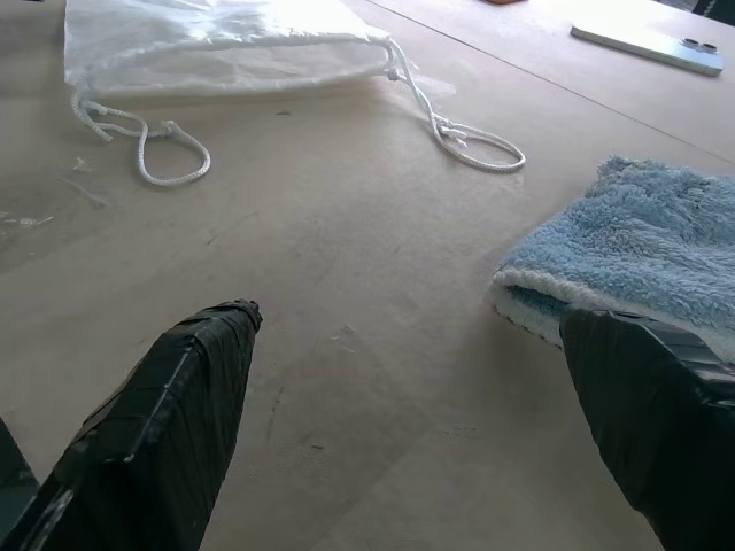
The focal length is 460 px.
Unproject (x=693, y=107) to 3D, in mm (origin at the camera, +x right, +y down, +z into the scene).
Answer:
(262, -133, 350)

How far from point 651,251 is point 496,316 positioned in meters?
0.068

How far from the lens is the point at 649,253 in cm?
17.7

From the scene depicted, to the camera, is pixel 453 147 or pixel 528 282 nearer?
pixel 528 282

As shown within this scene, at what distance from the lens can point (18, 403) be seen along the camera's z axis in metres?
0.128

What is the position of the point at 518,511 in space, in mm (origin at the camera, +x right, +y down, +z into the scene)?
(43, 65, 122)

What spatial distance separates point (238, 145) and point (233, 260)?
0.084m

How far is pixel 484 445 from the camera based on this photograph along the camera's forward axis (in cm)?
13.6

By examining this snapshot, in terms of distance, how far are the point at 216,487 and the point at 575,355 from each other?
0.246 feet

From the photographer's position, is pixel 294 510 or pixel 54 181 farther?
pixel 54 181

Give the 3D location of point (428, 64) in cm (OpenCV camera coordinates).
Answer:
(5.1, -16.1, 34.1)

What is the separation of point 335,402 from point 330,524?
0.035 metres

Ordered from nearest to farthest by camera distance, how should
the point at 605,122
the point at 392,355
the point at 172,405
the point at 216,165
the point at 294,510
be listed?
the point at 172,405 → the point at 294,510 → the point at 392,355 → the point at 216,165 → the point at 605,122

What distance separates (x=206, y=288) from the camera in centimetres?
16.8

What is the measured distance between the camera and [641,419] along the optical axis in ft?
0.235

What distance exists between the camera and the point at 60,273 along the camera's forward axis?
0.163 m

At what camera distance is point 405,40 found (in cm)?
36.9

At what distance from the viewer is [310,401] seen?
0.462 ft

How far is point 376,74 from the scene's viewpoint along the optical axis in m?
0.304

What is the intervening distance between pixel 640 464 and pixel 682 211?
0.161m

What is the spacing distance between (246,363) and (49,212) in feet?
0.474

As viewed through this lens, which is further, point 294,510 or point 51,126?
point 51,126

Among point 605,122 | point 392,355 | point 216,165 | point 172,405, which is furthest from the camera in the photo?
point 605,122
